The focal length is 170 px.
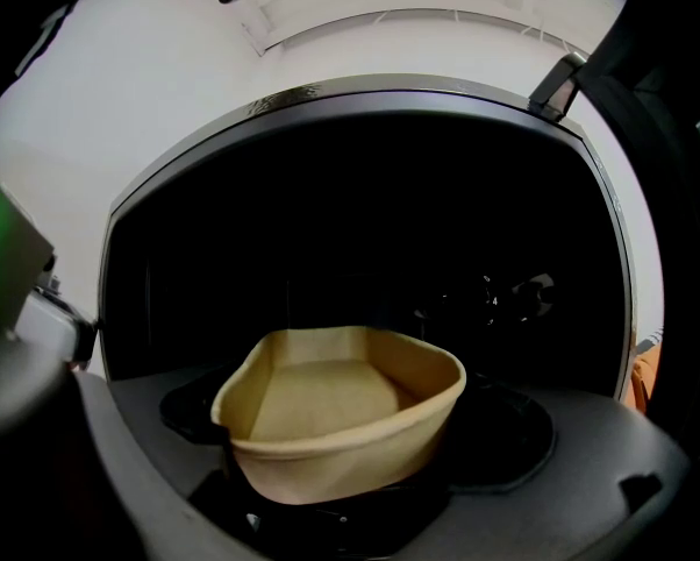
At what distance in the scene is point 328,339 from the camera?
17.0 cm

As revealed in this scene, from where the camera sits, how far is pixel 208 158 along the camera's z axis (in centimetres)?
5.8

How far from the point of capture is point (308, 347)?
16.3 cm

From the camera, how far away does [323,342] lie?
0.552 feet

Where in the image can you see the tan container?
(327,397)
